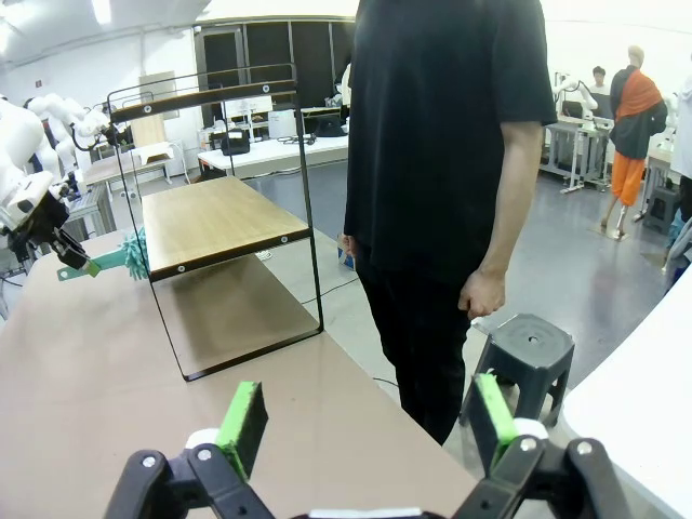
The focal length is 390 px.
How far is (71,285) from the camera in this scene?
0.741 meters

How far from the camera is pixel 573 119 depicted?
3.717 m

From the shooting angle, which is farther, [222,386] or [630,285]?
[630,285]

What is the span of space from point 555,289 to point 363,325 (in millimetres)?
1219

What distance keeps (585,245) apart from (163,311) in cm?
296.2

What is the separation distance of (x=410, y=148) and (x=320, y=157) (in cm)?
148.0

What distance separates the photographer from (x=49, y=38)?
3.491 metres

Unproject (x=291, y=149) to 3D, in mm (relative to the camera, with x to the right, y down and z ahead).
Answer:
(-299, -652, 2026)

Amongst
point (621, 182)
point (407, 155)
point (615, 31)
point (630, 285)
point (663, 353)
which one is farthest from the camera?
point (615, 31)

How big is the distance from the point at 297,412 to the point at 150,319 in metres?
0.348

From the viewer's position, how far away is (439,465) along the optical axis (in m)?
0.346

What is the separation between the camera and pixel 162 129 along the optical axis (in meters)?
2.123

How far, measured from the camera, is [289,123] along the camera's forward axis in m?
5.151

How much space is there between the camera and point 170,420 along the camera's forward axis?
41.1 cm

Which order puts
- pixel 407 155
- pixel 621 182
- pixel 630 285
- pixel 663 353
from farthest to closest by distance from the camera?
1. pixel 621 182
2. pixel 630 285
3. pixel 407 155
4. pixel 663 353

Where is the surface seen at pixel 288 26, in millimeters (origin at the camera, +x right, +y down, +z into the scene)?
(-1040, -4337, 5928)

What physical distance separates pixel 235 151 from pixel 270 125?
10.826ft

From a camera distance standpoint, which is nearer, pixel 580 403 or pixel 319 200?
pixel 580 403

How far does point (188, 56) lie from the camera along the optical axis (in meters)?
5.319

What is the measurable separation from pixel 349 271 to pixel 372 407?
2067mm

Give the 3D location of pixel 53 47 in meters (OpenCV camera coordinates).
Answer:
(-4.327, -3.295, 3.827)

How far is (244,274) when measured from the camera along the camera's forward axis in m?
0.739

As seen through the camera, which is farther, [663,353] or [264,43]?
[264,43]
